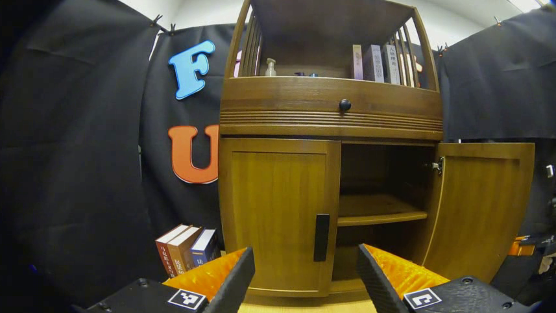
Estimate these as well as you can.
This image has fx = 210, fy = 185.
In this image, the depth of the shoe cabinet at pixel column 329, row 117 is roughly 43.0 cm.
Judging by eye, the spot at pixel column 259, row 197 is 44.9 cm from the camera.
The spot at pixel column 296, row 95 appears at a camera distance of 43.7 cm.
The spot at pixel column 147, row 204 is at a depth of 89.2 cm.
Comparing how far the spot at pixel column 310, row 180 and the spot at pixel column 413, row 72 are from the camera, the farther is the spot at pixel column 413, row 72.
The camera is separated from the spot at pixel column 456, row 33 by 85.0 cm.
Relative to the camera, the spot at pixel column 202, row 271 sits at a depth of 10.7 cm.
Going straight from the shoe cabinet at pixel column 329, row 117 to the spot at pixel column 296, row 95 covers 9.0 cm.
